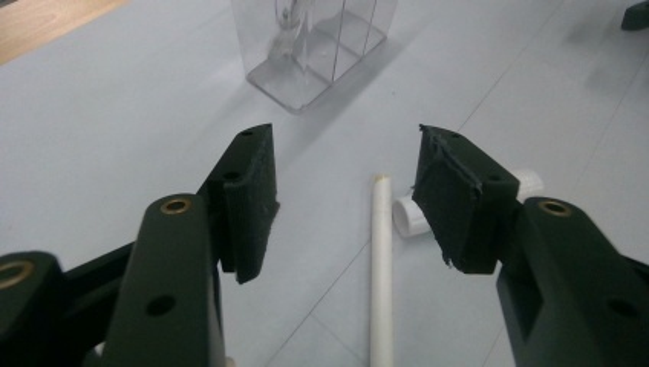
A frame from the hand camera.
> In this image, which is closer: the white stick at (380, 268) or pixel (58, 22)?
the white stick at (380, 268)
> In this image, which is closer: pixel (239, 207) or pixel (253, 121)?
pixel (239, 207)
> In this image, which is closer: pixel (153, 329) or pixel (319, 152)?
pixel (153, 329)
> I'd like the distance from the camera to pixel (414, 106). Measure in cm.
26.7 cm
